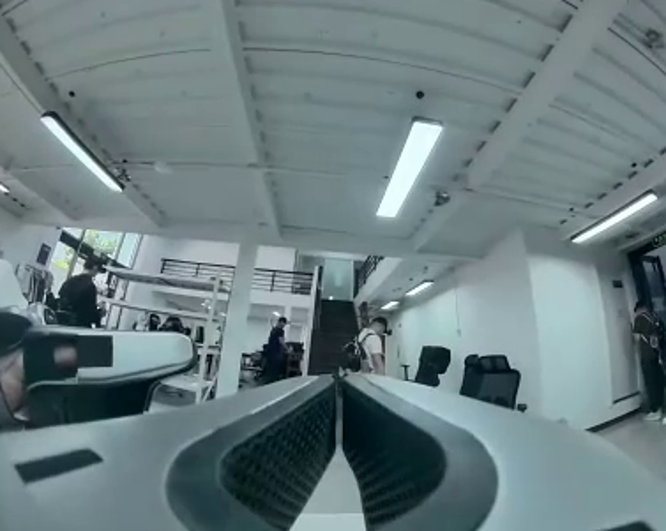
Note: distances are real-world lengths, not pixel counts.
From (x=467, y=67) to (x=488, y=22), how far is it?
341mm

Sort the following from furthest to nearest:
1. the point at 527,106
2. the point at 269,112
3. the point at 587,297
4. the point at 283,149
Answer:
the point at 587,297 > the point at 283,149 > the point at 269,112 > the point at 527,106

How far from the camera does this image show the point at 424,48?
4.298 ft

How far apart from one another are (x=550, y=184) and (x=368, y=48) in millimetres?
2401

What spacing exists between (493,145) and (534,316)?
2119 millimetres

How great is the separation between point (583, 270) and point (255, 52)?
4548 millimetres

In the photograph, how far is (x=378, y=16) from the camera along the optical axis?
115.9 cm

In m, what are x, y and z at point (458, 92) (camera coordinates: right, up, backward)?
(0.905, 1.242, -1.577)

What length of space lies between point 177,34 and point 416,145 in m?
1.767

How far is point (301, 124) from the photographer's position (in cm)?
201.5

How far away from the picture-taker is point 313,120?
1.976m

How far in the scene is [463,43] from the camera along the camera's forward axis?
1.227 meters

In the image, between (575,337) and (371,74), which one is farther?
(575,337)

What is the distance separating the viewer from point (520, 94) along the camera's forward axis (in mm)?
1465

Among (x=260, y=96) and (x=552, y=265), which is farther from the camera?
(x=552, y=265)

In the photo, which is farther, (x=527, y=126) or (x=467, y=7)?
(x=527, y=126)

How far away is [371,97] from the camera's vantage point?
5.648ft

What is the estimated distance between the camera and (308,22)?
4.008 feet

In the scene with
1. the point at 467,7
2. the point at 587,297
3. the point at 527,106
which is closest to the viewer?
the point at 467,7

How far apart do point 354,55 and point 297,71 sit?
0.407m

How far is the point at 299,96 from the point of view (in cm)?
175.4

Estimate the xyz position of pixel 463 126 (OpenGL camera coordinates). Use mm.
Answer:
(1064, 1126, -1853)

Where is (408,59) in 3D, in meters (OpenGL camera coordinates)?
(0.487, 1.335, -1.398)
